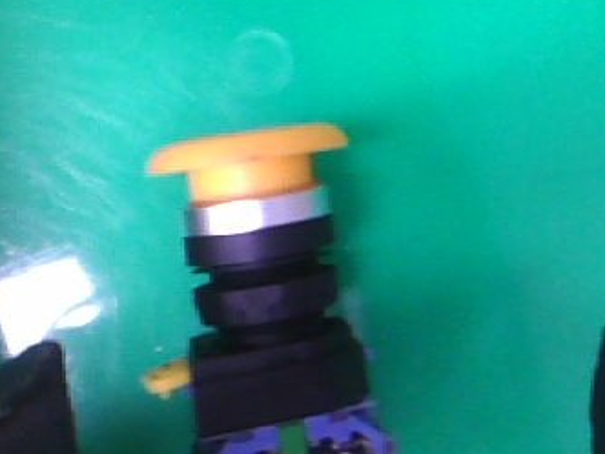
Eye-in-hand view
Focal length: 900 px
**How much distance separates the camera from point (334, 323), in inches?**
about 6.7 in

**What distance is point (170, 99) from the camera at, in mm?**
about 191 mm

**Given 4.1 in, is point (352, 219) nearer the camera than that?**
nope

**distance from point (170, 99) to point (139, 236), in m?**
about 0.030 m

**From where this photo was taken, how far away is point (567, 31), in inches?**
about 8.0 in

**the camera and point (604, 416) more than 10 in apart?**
nope

